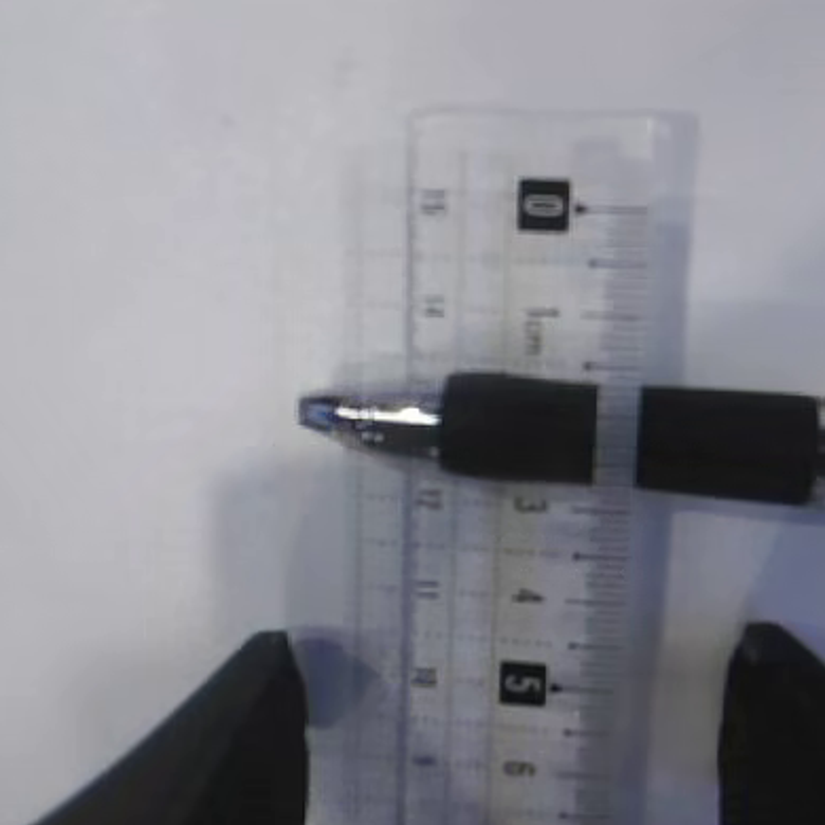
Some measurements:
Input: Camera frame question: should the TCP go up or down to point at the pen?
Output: Up
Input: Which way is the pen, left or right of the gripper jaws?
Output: Right
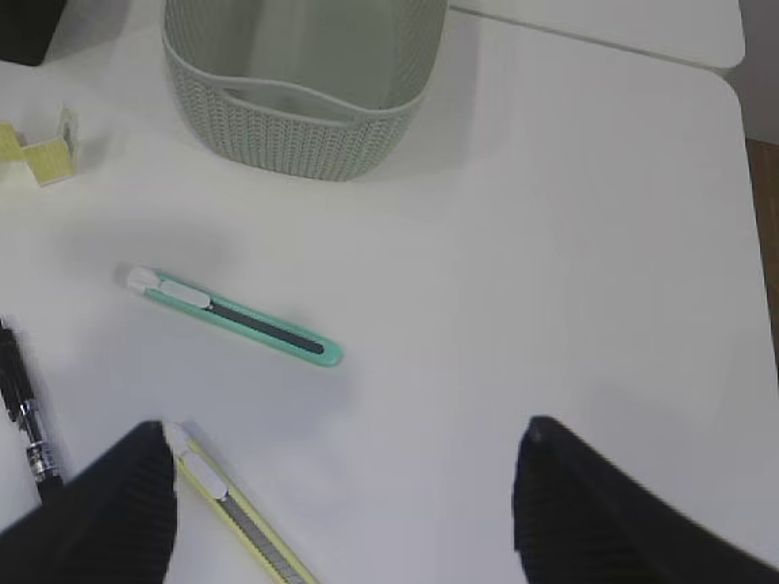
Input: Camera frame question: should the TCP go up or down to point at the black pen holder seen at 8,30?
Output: Up
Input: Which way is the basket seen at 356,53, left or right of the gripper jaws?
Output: Right
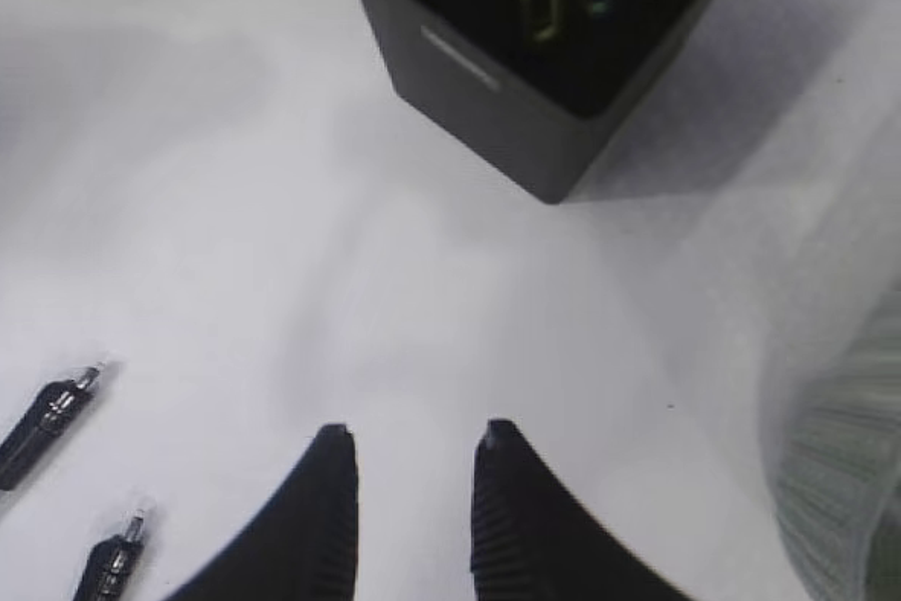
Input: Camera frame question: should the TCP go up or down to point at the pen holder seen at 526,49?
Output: Up
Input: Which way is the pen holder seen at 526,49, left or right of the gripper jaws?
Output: Right
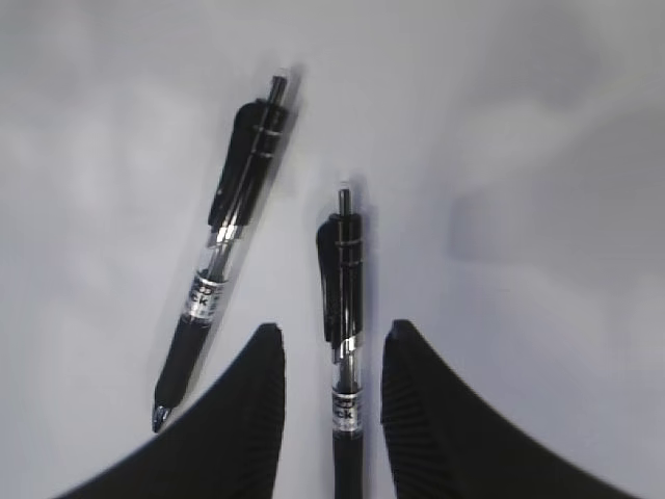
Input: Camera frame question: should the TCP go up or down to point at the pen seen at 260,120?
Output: Up
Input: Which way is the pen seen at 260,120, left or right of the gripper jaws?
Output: Left
